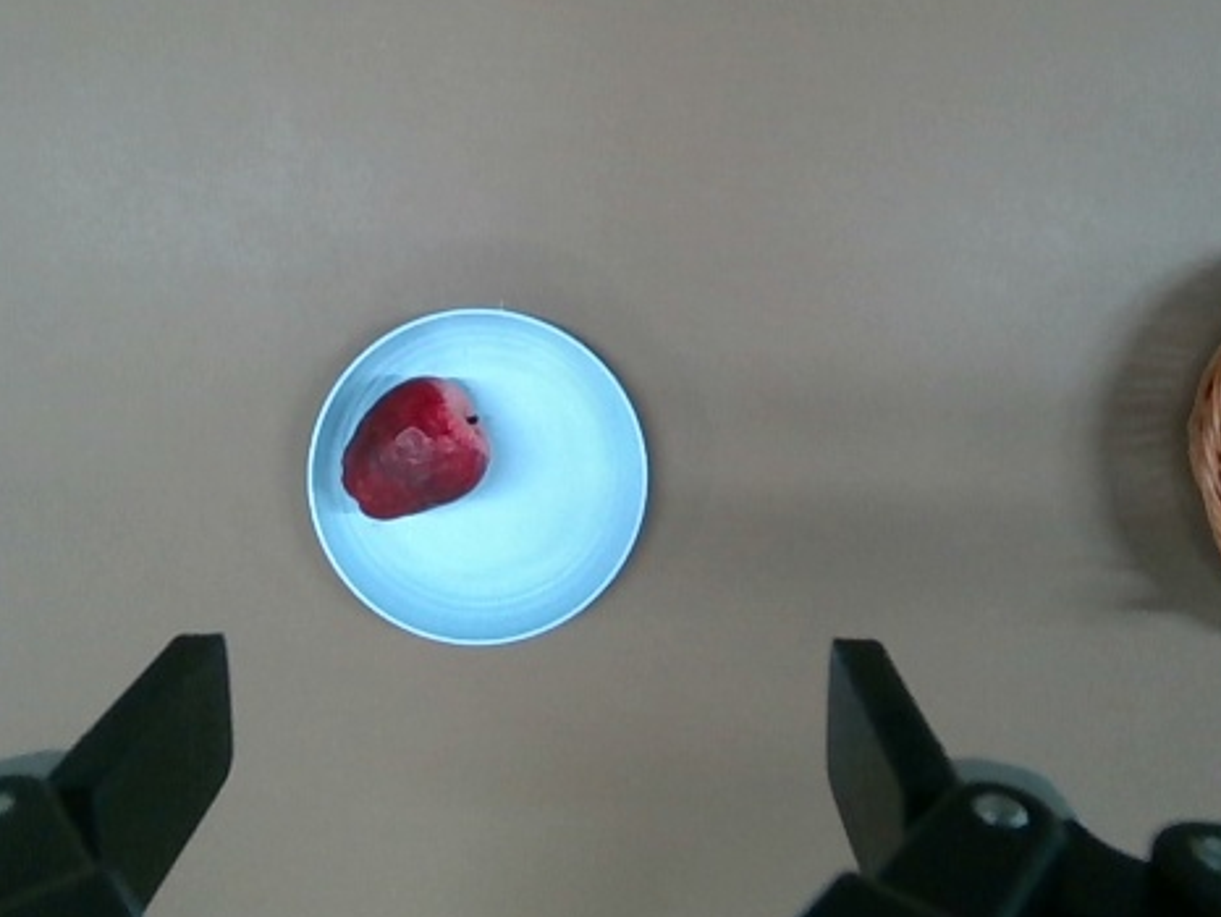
**Question:** What distance separates the blue plate located at column 507, row 567 from the camera (metres)?
**Answer:** 0.610 m

**Question:** Hey, how wide's the apple located at column 415, row 451 (metres)?
**Answer:** 0.079 m

**Question:** Give an estimate of the distance between the apple located at column 415, row 451 and the blue plate located at column 507, row 567. (Unit: metres)
**Answer:** 0.112 m

**Question:** How far away does the apple located at column 415, row 451 sit from the point where this was shot (metres)?
**Answer:** 0.543 m

